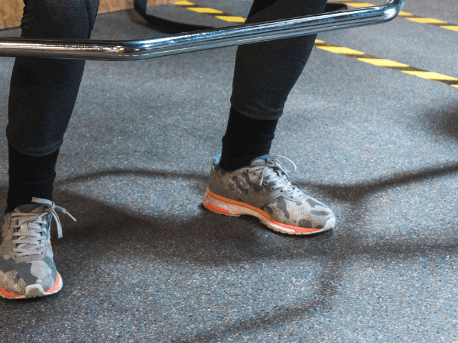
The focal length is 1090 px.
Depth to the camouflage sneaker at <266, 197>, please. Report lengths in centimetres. approx. 195.6 cm
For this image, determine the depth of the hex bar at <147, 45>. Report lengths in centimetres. approx. 149.9 cm
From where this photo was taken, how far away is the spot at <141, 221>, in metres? approx. 2.005 m
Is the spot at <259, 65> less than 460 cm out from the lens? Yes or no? yes
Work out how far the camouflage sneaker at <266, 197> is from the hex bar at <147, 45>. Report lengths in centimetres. approx. 57.1 cm
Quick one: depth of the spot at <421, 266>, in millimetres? approx. 1830 mm
